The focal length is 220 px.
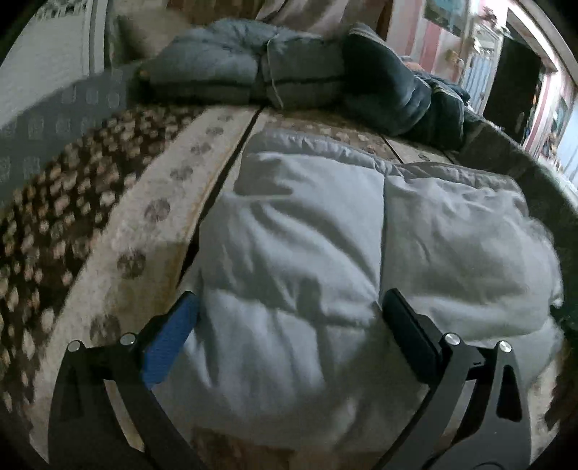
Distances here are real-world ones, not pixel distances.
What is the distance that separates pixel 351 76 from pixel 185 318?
0.877m

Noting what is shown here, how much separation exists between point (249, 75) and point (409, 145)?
0.636 metres

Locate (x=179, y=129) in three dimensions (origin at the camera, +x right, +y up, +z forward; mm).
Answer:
(-308, 291, 532)

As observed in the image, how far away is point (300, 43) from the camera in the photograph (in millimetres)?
642

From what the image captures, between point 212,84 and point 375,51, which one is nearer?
point 375,51

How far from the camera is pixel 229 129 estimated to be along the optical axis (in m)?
0.549

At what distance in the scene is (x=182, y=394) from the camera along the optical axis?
0.080m

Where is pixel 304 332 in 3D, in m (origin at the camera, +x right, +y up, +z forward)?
(0.008, -0.048, 0.099)

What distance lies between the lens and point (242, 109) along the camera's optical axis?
687mm

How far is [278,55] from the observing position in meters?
0.659

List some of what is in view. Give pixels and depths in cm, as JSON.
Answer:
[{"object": "dark navy padded jacket", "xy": [390, 83], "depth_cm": 57.6}, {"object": "folded grey padded jacket", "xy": [224, 69], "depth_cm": 64.3}, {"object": "patterned sofa seat", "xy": [145, 217], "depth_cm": 30.2}, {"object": "puffy white padded jacket", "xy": [325, 253], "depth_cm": 11.7}]

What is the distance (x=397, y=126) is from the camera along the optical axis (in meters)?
0.669

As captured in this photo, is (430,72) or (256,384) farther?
(430,72)

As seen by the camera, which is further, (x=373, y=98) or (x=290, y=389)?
(x=373, y=98)

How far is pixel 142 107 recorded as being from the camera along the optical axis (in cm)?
66.9

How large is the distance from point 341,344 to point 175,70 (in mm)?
990

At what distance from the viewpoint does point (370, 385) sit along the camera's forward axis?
83 millimetres

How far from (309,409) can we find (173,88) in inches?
39.61
